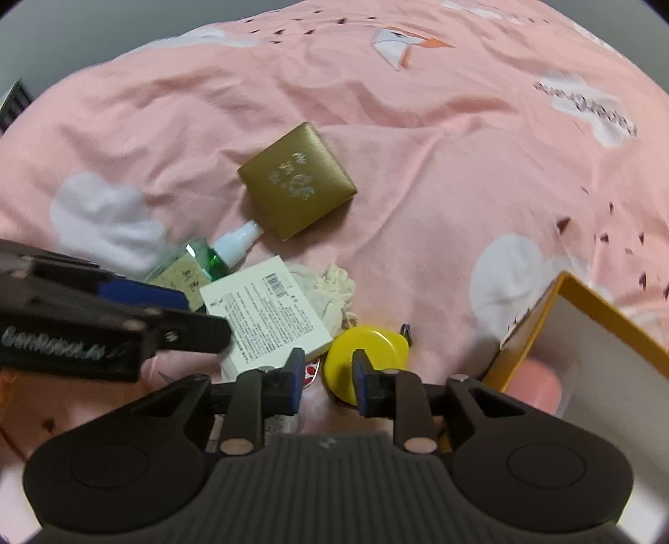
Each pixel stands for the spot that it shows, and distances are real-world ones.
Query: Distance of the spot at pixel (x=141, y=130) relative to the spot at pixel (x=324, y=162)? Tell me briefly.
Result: It's about 145 millimetres.
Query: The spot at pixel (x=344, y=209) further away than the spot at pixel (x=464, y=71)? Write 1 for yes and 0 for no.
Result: 0
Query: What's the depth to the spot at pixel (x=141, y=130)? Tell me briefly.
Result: 185 millimetres, roughly.
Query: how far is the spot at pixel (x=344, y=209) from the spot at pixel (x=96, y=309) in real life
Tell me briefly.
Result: roughly 181 millimetres
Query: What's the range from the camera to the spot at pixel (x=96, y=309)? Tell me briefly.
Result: It's about 79 millimetres away.
